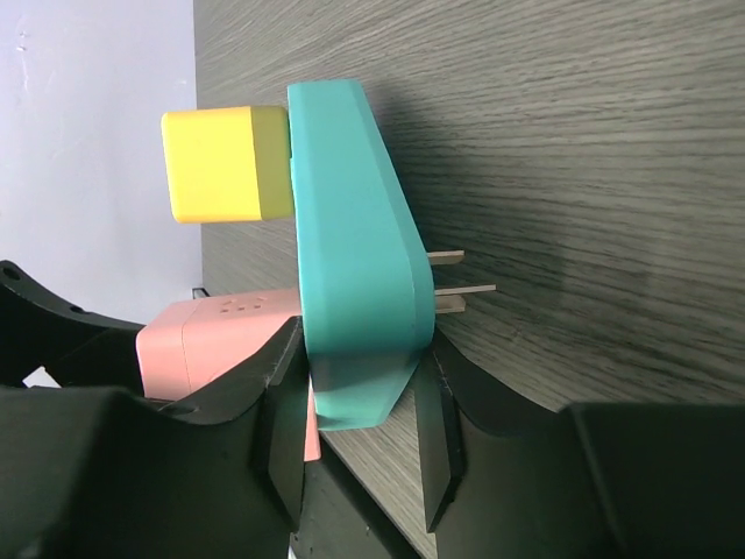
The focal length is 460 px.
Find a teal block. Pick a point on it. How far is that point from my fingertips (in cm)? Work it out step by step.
Where the fingertips would meet: at (365, 334), depth ≈ 14.9 cm
Teal block: at (366, 273), depth ≈ 10.7 cm
Forward = object depth − fingertip depth = 10.7 − 14.9 = -4.2 cm
Right of the fingertips ≈ 0.1 cm
Down from the fingertips ≈ -1.9 cm
Straight-line distance = √(forward² + right² + down²) = √((-4.2)² + 0.1² + (-1.9)²) = 4.6 cm
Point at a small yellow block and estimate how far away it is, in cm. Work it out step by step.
Pixel: (226, 154)
Opposite edges: (224, 108), (230, 220)
Span in the image = √((230 − 224)² + (220 − 108)²) = 112 px
Real span ≈ 3.9 cm
Depth = focal length × real span ÷ span in the image = 460 × 3.9 ÷ 112 = 16.0 cm
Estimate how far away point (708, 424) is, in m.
0.033
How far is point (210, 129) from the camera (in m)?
0.157
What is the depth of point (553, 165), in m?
0.127
